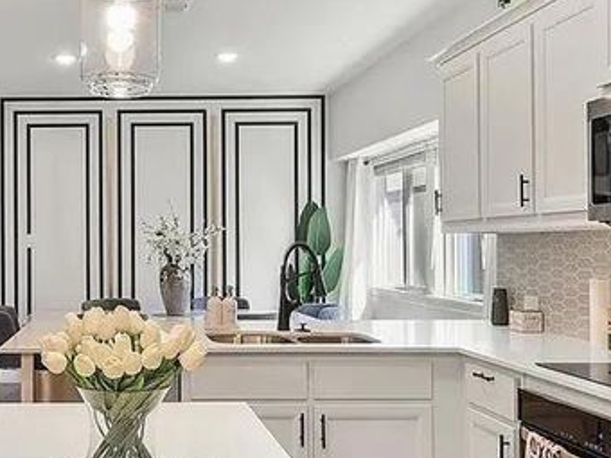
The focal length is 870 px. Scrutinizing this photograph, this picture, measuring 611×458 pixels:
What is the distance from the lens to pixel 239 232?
26.5 feet

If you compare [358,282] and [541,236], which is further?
[358,282]

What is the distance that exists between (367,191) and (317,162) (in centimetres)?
74

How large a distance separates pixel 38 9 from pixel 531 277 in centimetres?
297

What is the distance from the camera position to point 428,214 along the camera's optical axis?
626 centimetres

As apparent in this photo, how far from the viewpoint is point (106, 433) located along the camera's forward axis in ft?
5.09

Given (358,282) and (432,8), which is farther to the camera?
(358,282)

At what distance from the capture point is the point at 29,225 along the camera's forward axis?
7659mm

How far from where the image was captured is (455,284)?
18.9ft

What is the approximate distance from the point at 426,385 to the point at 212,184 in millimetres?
4681

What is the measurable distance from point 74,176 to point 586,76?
5.44 meters

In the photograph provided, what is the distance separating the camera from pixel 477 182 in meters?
4.11

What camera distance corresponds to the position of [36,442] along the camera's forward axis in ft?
6.38

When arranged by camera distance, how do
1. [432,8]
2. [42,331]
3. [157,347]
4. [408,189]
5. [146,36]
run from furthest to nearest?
1. [408,189]
2. [432,8]
3. [42,331]
4. [146,36]
5. [157,347]

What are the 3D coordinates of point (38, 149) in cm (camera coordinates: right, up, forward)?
(-244, 73, 768)

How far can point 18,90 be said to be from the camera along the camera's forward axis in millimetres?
7309

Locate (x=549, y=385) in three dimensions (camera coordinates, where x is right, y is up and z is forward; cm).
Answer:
(73, -49, 294)

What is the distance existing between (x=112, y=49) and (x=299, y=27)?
2.62m

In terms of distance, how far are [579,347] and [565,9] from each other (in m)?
1.28

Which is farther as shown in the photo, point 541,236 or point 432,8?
point 432,8

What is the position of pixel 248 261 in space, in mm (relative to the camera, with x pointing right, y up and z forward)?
(-543, -300, 8099)

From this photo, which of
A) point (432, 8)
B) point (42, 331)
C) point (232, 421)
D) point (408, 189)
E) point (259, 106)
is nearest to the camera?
point (232, 421)

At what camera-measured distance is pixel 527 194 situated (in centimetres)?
366
